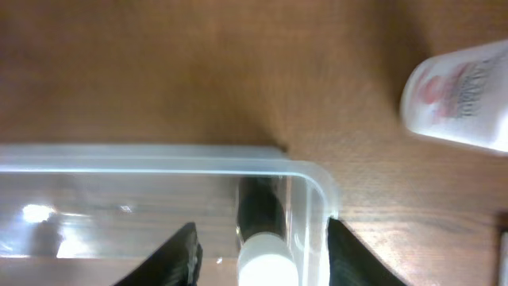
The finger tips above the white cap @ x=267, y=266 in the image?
yes
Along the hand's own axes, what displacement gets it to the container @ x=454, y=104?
right by 130 mm, up by 25 mm and forward by 88 mm
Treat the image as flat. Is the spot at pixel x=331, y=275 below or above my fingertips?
below
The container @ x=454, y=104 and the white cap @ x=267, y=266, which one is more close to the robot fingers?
white cap
